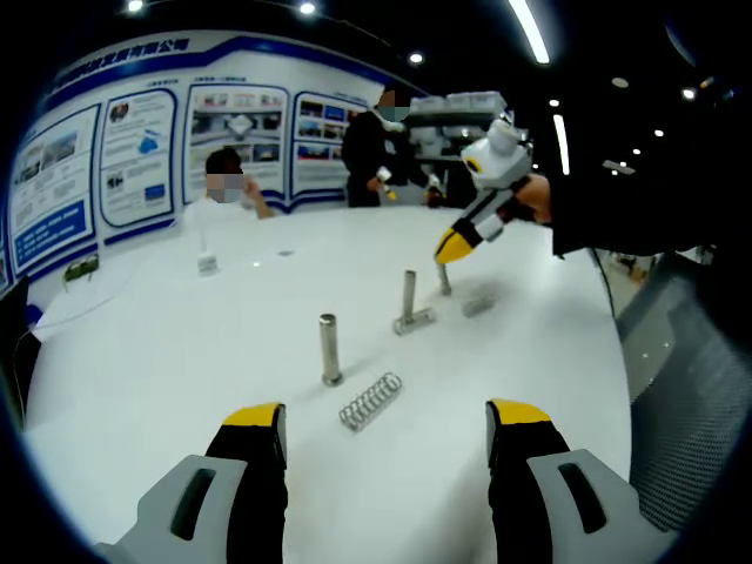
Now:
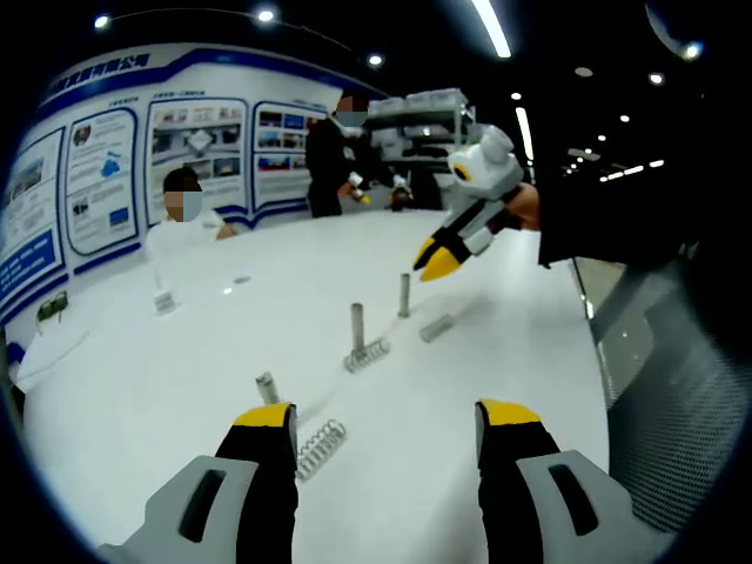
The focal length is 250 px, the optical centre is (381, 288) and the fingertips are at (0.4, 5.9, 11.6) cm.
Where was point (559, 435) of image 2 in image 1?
[576, 428]
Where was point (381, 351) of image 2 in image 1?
[427, 320]
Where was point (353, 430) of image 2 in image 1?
[404, 385]
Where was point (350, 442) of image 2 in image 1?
[402, 396]
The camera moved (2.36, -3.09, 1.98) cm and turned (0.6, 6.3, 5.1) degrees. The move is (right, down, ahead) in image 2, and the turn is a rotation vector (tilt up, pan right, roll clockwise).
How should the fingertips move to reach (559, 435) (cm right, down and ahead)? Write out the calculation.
In image 1: (576, 428)
Lens distortion: too large to triangulate
Depth ≈ 14.0 cm
Right of the camera ≈ 14.7 cm
Down from the camera ≈ 12.2 cm
Offset = (right, down, depth) - fingertips = (14.7, 12.2, 14.0) - (0.4, 5.9, 11.6) = (14.3, 6.3, 2.4) cm
Is that point where the fingertips would close? no
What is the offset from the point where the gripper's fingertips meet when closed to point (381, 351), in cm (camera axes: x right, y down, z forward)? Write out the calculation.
In image 1: (427, 320)
Lens distortion: small
Corrected for the turn = (427, 320) rotated by (-0.6, -6.3, -5.1) degrees = (402, 319)
Shift in y = 319 - 351 = -32 px
Pixels from centre = 319 - 288 = 31 px
Depth = (focal length * move down - pixels from centre * move ahead) / shift = (250 * (-3.09) - 31 * 1.98) / (-32) = (-772.5 - 61.38) / (-32) = -833.88 / (-32) = 26.1 cm
Right of the camera ≈ -0.1 cm
Down from the camera ≈ 6.8 cm
Offset = (right, down, depth) - fingertips = (-0.1, 6.8, 26.1) - (0.4, 5.9, 11.6) = (-0.5, 0.9, 14.5) cm
Is that point where the fingertips would close? no
